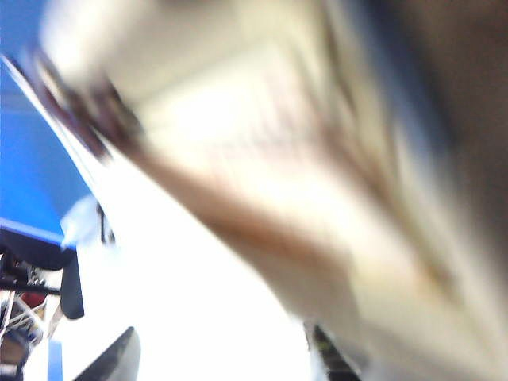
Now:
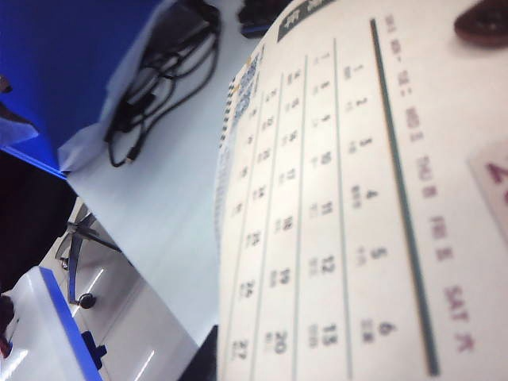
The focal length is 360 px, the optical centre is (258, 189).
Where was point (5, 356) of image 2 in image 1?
out of view
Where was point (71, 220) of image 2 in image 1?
hidden
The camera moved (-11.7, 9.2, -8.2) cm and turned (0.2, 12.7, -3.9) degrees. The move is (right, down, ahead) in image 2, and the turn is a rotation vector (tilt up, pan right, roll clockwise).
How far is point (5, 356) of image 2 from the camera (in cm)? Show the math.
In image 1: out of view, so can't triangulate
Depth by eye ≈ 46.1 cm
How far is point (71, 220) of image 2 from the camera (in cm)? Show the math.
In image 1: hidden, so can't triangulate
Depth by eye ≈ 200.4 cm
